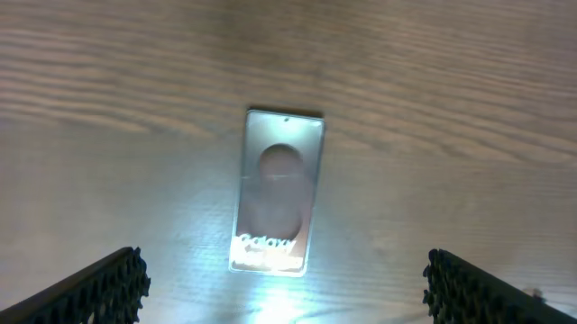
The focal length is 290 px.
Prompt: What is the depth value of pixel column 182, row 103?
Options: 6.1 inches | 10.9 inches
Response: 10.9 inches

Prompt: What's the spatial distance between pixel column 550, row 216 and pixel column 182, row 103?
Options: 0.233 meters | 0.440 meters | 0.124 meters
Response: 0.440 meters

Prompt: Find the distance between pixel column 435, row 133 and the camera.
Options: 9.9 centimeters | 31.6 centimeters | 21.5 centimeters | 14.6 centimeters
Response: 31.6 centimeters

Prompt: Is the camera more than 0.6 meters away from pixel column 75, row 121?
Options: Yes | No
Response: No

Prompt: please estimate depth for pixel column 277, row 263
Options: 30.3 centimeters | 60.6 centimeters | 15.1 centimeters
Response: 30.3 centimeters

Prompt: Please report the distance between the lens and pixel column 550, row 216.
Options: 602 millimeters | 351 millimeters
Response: 351 millimeters

